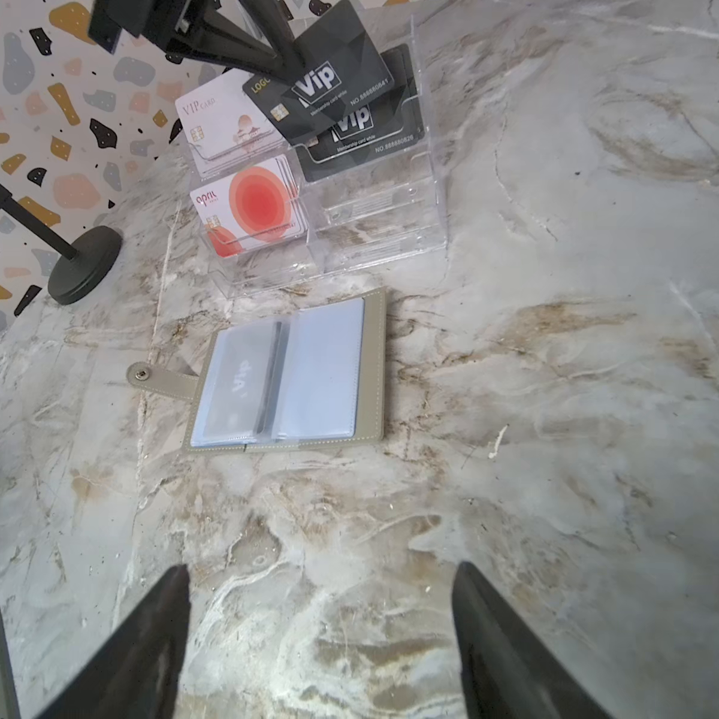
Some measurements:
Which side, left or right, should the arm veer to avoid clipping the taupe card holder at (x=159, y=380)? Right
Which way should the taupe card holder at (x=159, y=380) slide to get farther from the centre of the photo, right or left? Left
